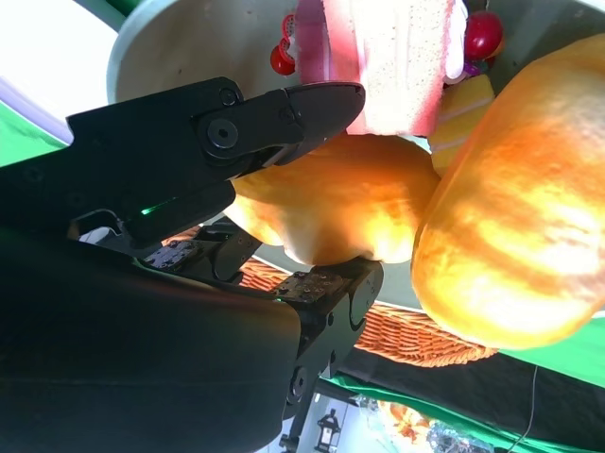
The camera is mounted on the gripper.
- the surface at (70, 84) minus the surface at (537, 19) depth: 5.3 inches
- viewer distance to the surface at (415, 323): 10.7 inches
- the surface at (25, 152) vs the surface at (518, 249) closest: the surface at (518, 249)
- camera range to the surface at (439, 123): 5.3 inches
- depth of the surface at (539, 281): 3.6 inches
- dist the surface at (70, 84) to the surface at (537, 19): 11.7 inches
